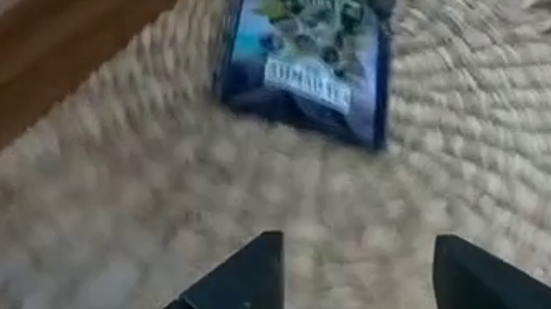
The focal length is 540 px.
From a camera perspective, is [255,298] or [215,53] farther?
[215,53]

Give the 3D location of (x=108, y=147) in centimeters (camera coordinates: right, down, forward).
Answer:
(-5.1, -0.2, 17.1)

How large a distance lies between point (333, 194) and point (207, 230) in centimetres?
4.8

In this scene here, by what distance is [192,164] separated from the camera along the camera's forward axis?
178 millimetres

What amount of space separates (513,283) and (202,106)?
13.0 cm

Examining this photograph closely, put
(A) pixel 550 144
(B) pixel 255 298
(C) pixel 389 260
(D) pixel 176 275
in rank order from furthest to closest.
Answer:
(A) pixel 550 144, (C) pixel 389 260, (D) pixel 176 275, (B) pixel 255 298

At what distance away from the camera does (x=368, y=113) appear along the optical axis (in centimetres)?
20.3

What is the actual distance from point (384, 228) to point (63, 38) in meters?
0.120

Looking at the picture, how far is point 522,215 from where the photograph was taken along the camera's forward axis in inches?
8.46

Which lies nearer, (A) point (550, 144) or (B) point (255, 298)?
(B) point (255, 298)

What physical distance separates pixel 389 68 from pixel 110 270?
0.130 meters

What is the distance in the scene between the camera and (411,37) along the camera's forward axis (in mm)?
234

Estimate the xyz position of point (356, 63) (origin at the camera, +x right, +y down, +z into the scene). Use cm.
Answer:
(3.2, -3.6, 21.1)

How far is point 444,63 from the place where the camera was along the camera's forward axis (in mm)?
235

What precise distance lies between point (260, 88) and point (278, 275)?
112 mm

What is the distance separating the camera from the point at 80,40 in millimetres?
162

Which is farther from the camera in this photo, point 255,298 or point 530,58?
point 530,58

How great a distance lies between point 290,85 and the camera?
197mm

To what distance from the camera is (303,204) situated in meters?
0.185

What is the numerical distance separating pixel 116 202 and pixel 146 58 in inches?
2.07

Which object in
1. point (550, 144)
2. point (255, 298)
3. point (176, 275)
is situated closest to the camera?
point (255, 298)

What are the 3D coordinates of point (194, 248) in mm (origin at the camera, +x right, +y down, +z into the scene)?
(-25, 29, 166)

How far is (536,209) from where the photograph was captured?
0.718 ft
